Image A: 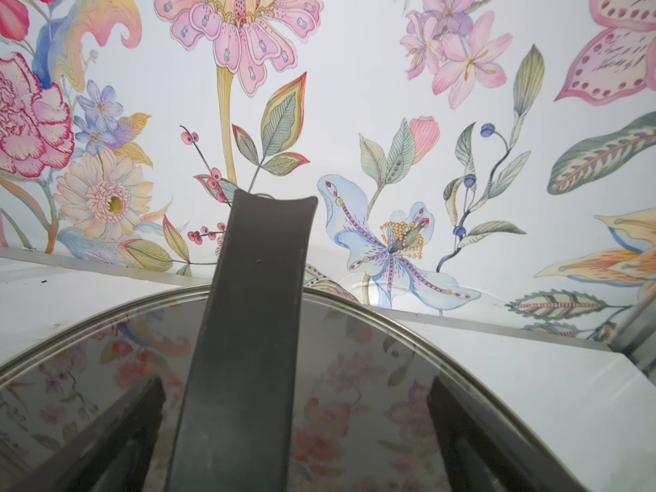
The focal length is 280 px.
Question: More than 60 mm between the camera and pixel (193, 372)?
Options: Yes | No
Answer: Yes

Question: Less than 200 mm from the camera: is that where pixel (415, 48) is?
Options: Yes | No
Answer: No

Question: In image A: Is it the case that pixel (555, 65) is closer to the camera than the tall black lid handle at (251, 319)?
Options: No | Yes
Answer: No

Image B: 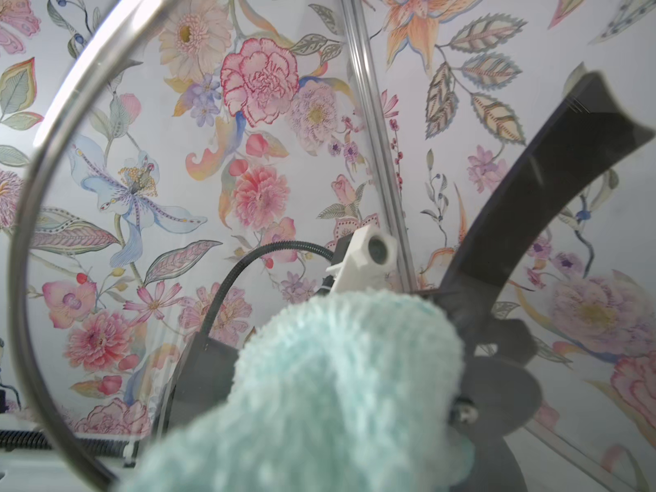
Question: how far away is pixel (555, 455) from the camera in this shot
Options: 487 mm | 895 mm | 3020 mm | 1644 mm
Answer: 487 mm

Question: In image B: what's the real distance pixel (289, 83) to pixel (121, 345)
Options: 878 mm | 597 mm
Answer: 597 mm

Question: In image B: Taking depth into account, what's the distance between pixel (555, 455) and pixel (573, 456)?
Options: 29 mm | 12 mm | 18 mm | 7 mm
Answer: 29 mm

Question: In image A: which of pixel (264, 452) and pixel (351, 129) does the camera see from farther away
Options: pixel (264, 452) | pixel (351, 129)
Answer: pixel (351, 129)

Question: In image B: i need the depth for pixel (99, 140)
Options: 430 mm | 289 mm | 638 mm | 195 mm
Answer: 430 mm

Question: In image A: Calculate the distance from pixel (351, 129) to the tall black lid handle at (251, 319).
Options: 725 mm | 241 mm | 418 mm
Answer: 241 mm

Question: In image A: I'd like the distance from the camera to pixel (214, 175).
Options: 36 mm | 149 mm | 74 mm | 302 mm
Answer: 302 mm

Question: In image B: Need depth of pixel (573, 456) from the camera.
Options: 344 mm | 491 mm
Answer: 491 mm

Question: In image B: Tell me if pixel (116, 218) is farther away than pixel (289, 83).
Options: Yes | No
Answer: No

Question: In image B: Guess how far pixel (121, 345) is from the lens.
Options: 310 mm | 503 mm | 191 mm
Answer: 503 mm

